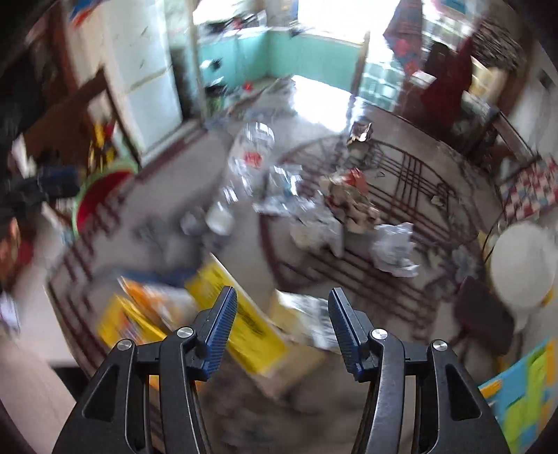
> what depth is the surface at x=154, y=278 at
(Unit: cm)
24
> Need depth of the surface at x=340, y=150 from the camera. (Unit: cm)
38
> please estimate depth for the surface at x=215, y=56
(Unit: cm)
146
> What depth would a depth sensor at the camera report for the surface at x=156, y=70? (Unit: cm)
108
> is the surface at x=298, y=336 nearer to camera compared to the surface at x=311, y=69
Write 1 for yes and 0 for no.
1
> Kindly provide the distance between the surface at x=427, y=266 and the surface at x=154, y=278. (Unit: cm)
38
